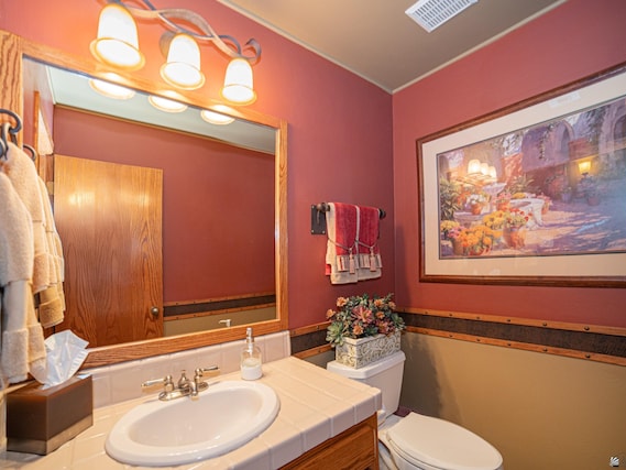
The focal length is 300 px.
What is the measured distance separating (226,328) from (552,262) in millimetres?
1480

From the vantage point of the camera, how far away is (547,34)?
4.70 feet

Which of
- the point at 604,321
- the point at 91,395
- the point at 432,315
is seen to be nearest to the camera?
the point at 91,395

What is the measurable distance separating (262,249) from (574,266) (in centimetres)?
138

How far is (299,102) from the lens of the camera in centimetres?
152

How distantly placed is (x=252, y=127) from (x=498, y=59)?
52.0 inches

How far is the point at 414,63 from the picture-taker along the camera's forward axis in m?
1.76

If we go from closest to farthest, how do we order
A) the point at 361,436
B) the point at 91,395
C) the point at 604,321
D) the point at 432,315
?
the point at 91,395 → the point at 361,436 → the point at 604,321 → the point at 432,315

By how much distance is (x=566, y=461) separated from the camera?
135cm

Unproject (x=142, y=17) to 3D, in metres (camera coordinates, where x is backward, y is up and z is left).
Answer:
(-1.01, 0.75, 0.59)

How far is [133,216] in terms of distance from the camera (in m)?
1.05

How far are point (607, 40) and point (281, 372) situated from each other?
6.24 feet

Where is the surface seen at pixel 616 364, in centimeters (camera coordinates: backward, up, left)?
(-125, -52, -121)

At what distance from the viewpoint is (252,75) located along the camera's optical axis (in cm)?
129

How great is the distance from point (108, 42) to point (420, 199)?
5.48 feet

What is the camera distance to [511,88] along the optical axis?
155cm

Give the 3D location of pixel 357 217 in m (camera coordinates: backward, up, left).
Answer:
(-1.63, 0.10, -0.23)

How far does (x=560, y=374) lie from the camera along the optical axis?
138 cm

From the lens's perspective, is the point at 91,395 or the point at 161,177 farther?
the point at 161,177

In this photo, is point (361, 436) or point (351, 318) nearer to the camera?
point (361, 436)

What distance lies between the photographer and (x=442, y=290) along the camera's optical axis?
5.83ft

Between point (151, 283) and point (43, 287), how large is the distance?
0.45 metres

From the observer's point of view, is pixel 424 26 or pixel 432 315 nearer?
pixel 424 26
